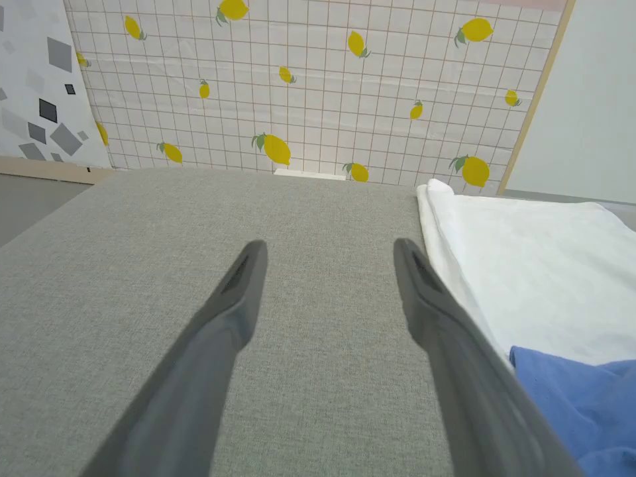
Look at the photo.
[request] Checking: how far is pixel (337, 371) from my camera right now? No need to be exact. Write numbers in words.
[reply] Nine inches
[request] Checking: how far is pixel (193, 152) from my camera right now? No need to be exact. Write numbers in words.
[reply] Forty inches
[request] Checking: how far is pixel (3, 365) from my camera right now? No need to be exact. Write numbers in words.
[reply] Nine inches
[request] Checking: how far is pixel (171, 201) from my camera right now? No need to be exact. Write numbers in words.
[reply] Sixteen inches
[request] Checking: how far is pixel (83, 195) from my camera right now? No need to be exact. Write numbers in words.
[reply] Seventeen inches
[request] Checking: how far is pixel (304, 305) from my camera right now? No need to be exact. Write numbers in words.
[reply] Eleven inches
